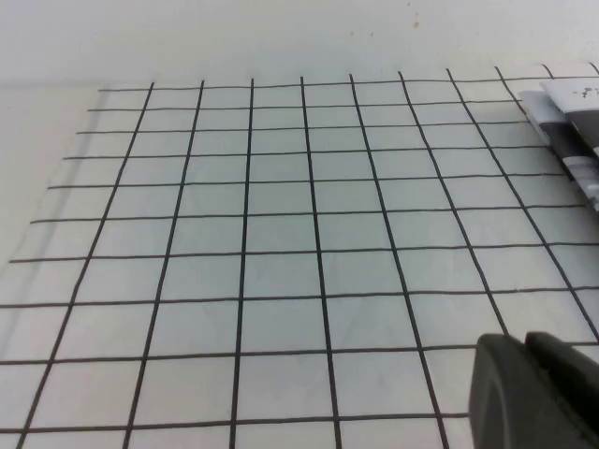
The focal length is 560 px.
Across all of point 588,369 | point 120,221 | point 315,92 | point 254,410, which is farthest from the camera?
point 315,92

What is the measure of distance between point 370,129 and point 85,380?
1.014ft

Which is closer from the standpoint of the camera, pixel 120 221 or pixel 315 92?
pixel 120 221

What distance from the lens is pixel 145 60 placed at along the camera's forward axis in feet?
1.819

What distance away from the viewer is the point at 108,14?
527mm

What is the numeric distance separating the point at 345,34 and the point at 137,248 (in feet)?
0.989

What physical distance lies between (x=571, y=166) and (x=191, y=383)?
300 millimetres

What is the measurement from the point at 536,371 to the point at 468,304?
25.1cm

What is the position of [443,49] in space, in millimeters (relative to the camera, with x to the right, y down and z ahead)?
(143, -177, 551)

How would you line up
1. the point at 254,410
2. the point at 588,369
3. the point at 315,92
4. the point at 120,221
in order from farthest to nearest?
1. the point at 315,92
2. the point at 120,221
3. the point at 254,410
4. the point at 588,369

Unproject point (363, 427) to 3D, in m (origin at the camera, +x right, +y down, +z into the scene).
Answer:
(0.033, 0.094, 0.274)

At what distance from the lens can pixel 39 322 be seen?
0.328m

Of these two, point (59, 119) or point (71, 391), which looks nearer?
point (71, 391)

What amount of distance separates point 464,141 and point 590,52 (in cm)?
18.9

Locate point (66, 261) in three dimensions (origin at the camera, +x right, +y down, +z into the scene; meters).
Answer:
(-0.148, 0.019, 0.367)

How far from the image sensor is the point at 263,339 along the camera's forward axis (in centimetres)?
31.5

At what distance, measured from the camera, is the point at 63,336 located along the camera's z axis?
0.320 metres

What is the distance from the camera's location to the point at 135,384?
294 millimetres

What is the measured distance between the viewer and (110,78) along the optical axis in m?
0.566

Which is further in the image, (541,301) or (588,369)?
(541,301)

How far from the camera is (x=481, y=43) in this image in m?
0.541

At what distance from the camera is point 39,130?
19.58 inches

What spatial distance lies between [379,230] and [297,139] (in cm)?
13.4
